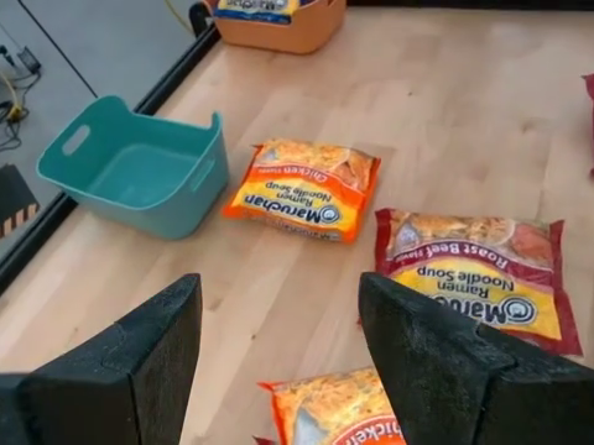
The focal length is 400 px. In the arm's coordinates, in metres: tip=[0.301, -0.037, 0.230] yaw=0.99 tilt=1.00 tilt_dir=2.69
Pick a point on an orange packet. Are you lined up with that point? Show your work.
Orange packet: pixel (335, 414)
Where the gripper would land if it went straight down: (321, 431)
Offset right in the picture ~ 0.011 m
Offset up in the picture ~ 0.010 m
Picture right, in the arm's axes = (cos(yaw), sin(yaw)) = (cos(0.99), sin(0.99)) = (0.549, 0.836)
Picture up, in the arm's axes = (-sin(yaw), cos(yaw)) = (-0.836, 0.549)
Move = offset right * picture right + offset up * picture up = 0.011 * (0.549, 0.836) + 0.010 * (-0.836, 0.549) = (-0.002, 0.015) m
Goal = tip + move = (0.301, -0.037) + (-0.002, 0.015) = (0.299, -0.022) m
Distance to move = sqrt((-0.002)**2 + 0.015**2) = 0.015 m
Lined up (within 0.02 m)? 0.015 < 0.02, so yes
